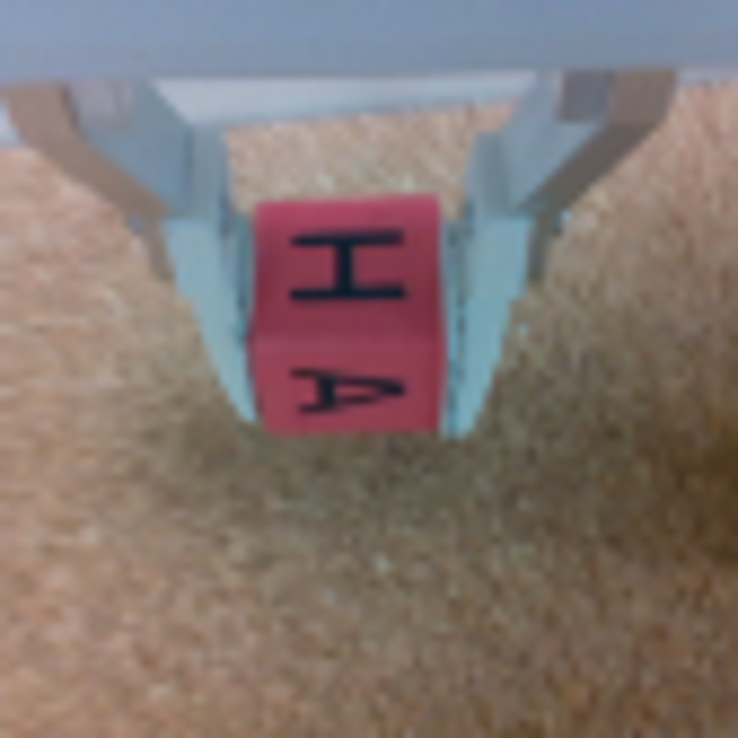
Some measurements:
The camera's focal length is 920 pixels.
Q: Judging by depth only, is the spot at pixel [575, 636] nearer to the viewer than the spot at pixel [584, 267]? Reply YES or NO.
A: YES
Q: does the spot at pixel [716, 311] sit closer to the lens than the spot at pixel [329, 610] does
Reply YES or NO.
A: NO
Q: What is the depth value of the spot at pixel [30, 241]?
A: Approx. 0.277m
Q: Range to the spot at pixel [707, 487]?
A: Approx. 0.226m
Q: Tell me the distance from the camera to the spot at pixel [390, 513].
A: Approx. 0.227m
Q: How far is the spot at pixel [584, 267] from the spot at pixel [707, 487]?
A: Approx. 0.073m
